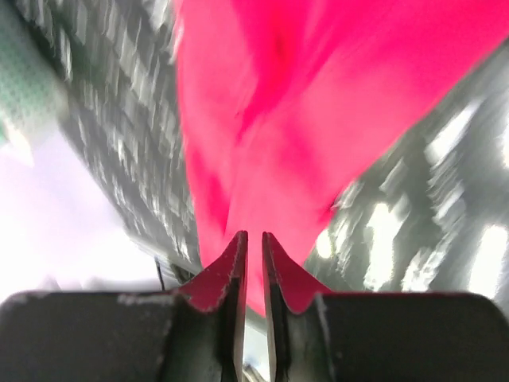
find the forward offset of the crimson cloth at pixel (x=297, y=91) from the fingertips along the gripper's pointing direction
The crimson cloth at pixel (x=297, y=91): 13.2 centimetres.
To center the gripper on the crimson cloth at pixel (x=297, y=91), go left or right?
From what I can see, right.
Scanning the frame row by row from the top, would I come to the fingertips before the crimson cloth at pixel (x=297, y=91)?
No.
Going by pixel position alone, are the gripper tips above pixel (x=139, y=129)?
No.
